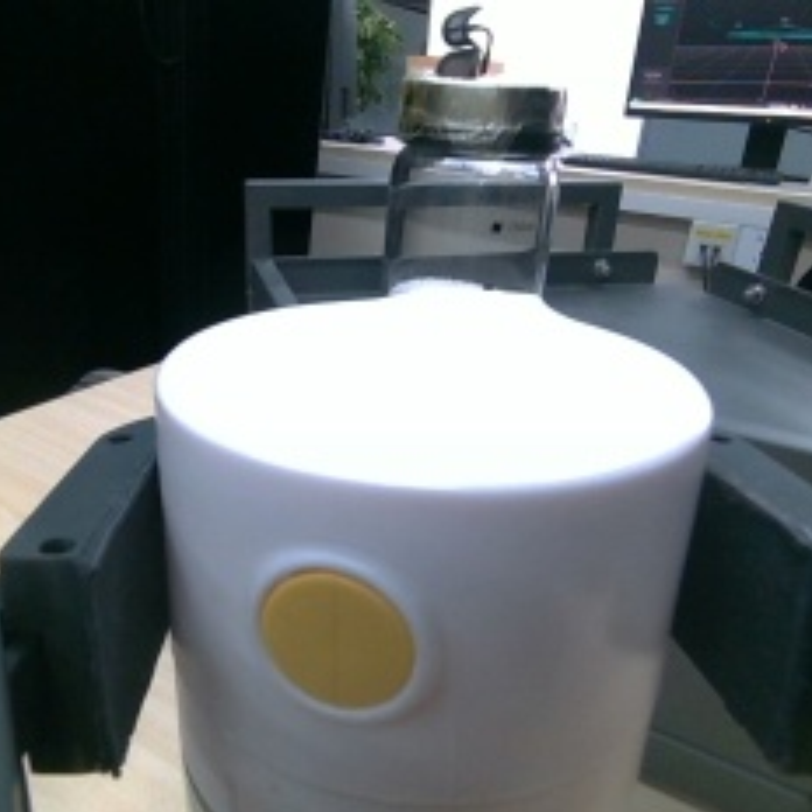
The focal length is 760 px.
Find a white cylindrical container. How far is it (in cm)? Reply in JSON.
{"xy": [432, 446], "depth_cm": 6.9}
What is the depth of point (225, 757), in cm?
8.5
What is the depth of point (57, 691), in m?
0.075
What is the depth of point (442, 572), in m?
0.066
